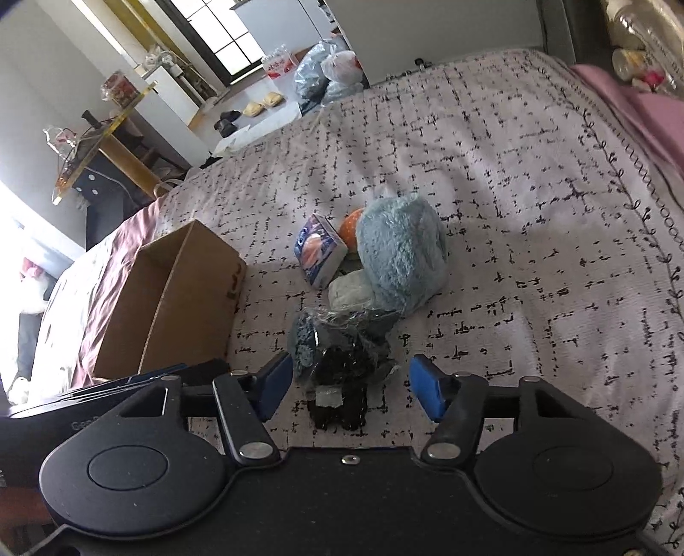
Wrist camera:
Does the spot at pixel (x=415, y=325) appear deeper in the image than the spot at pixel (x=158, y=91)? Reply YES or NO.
NO
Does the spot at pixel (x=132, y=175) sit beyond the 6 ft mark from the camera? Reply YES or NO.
NO
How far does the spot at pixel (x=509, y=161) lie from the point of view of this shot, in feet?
1.0 ft
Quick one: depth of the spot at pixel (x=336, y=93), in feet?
4.5 ft
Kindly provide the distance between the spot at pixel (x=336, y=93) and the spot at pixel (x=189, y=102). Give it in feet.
6.5 ft
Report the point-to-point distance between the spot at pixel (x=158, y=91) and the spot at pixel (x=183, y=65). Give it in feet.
1.7 ft
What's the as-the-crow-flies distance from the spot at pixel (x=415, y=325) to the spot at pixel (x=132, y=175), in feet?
3.8 ft
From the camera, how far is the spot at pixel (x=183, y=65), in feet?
7.4 ft
